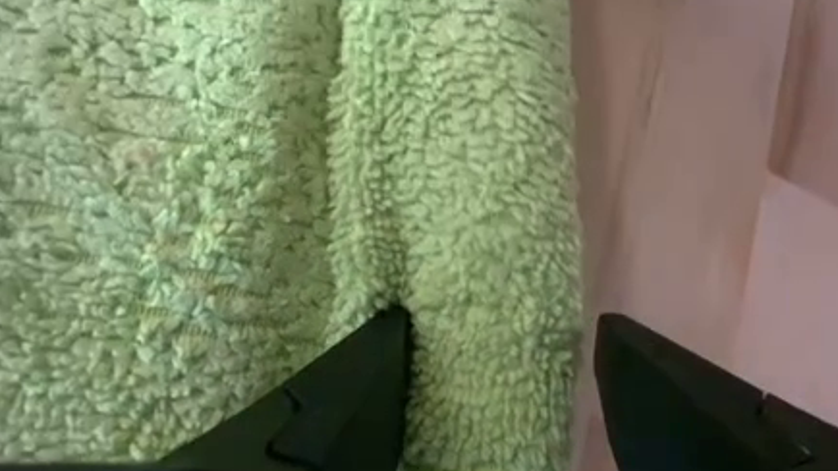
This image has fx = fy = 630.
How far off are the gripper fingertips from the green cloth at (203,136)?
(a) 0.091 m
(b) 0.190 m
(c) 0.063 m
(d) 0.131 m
(c)
